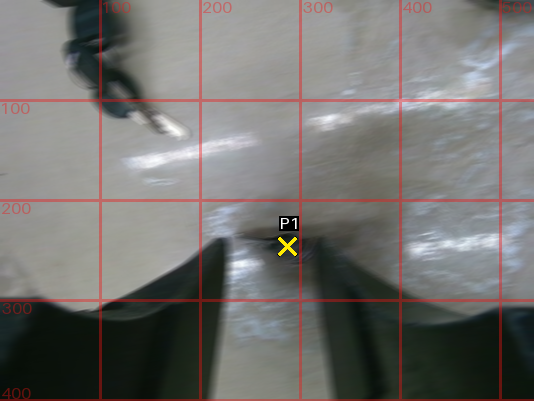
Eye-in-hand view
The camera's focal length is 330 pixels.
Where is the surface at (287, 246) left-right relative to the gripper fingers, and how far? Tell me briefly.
Looks like 0.008 meters right.
